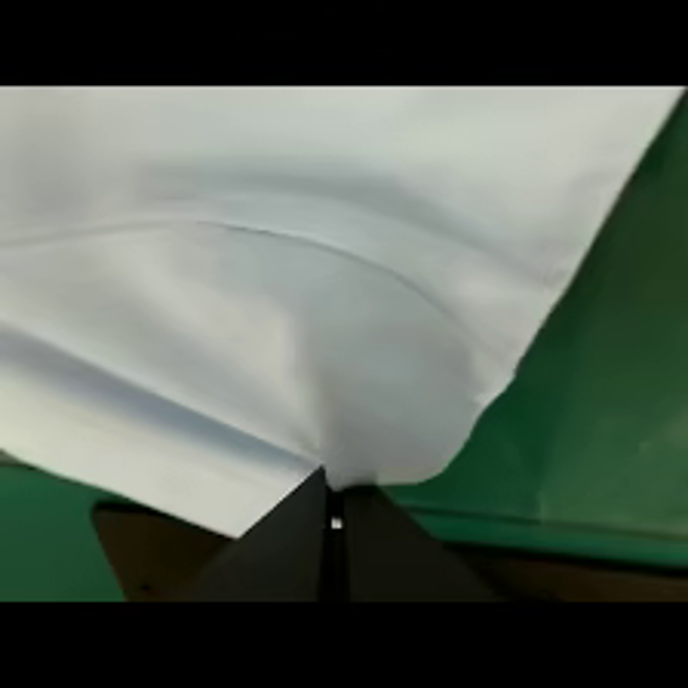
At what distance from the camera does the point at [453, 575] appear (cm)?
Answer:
10.9 cm
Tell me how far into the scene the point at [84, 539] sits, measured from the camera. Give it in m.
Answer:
0.351 m
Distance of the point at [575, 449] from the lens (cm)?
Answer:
24.4 cm
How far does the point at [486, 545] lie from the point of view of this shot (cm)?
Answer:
28.5 cm
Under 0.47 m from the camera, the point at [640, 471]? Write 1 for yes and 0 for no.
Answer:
1
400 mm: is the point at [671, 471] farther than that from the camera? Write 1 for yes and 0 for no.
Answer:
0
